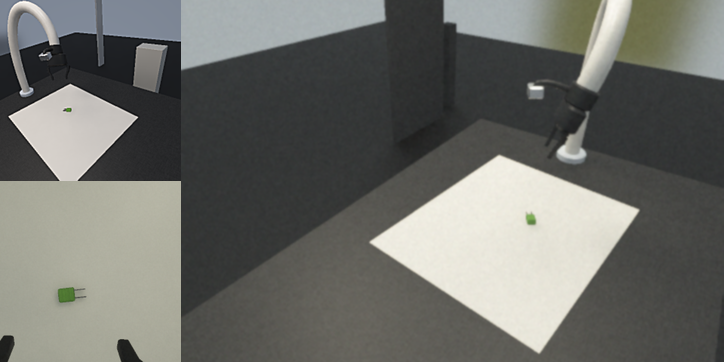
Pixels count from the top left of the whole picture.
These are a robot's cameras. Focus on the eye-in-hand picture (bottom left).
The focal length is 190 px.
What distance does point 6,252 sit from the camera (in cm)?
31.6

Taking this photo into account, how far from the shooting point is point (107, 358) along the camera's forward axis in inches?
12.23

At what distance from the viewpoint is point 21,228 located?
31.8 cm

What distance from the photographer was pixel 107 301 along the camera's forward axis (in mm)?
314

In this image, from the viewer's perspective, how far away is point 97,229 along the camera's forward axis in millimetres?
318

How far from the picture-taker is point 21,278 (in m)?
0.315

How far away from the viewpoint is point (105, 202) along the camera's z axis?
320 mm

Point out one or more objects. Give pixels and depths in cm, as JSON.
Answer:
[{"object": "plug", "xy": [68, 295], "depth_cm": 29.7}]

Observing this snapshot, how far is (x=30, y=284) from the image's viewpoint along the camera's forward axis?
31.4 centimetres
